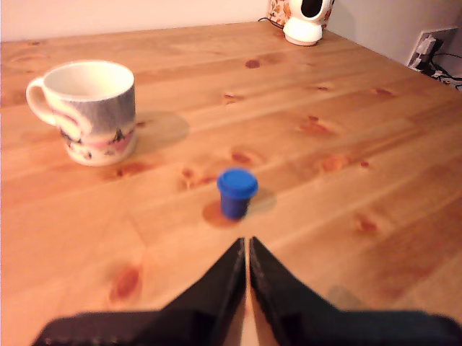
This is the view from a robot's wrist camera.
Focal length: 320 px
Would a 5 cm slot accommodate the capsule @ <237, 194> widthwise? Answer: Yep
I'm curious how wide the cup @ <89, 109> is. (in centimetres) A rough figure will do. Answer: 11
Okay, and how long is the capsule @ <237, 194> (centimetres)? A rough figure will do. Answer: 5
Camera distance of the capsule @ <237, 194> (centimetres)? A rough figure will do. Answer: 28
